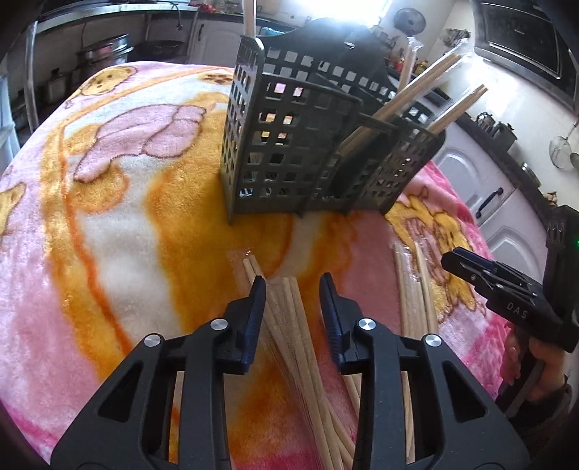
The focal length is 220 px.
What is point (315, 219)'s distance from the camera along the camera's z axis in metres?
0.190

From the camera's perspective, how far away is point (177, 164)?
0.584 feet

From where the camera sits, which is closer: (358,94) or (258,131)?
(258,131)

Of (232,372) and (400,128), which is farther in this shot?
(400,128)

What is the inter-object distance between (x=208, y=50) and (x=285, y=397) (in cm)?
163.0

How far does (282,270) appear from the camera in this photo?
0.149 meters

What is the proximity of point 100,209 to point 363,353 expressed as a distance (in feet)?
0.621

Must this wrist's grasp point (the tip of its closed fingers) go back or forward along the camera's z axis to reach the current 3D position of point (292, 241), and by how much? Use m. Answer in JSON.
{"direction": "forward", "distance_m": 0.037}

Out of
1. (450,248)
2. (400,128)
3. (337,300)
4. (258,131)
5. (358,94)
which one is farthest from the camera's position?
(450,248)

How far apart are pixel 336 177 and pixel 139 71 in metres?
0.490

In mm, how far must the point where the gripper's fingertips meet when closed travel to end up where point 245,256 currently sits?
37

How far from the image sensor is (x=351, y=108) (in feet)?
0.367

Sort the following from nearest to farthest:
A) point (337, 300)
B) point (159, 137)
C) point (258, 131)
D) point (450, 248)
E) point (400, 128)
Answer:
point (337, 300) → point (258, 131) → point (400, 128) → point (159, 137) → point (450, 248)

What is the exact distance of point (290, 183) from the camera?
0.503ft

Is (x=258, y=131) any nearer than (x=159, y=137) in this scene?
Yes

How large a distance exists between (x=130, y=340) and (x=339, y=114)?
175 millimetres

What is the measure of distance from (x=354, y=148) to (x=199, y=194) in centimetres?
12.4

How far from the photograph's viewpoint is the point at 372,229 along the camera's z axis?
0.678 ft

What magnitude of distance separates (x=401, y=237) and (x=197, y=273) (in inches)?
7.83

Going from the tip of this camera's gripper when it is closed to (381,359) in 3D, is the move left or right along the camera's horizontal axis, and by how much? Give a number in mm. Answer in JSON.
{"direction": "right", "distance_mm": 29}

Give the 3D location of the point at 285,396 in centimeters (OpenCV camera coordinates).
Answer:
(-0.2, 9.2, 9.9)

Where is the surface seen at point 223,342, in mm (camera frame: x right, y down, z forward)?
(-23, 40, 71)

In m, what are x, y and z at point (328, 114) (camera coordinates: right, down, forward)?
(0.022, -0.065, 0.113)

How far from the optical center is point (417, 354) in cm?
6.1

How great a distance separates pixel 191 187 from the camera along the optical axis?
0.167m

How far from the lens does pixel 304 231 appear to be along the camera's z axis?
0.176m

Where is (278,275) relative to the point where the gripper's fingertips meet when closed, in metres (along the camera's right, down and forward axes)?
(-0.007, -0.005, 0.016)
